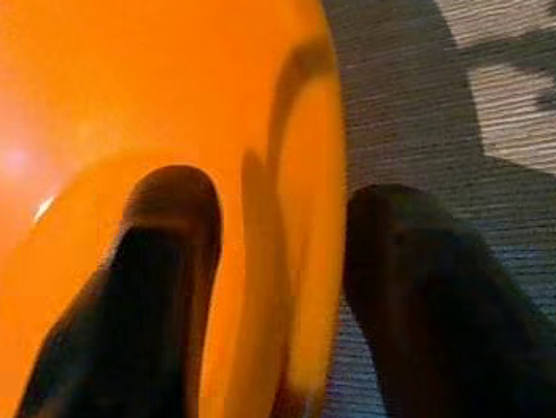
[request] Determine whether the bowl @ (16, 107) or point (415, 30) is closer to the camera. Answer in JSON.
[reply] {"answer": "point (415, 30)"}
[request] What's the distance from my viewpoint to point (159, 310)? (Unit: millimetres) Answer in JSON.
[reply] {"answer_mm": 66}
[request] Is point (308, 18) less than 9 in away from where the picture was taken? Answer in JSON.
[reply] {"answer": true}
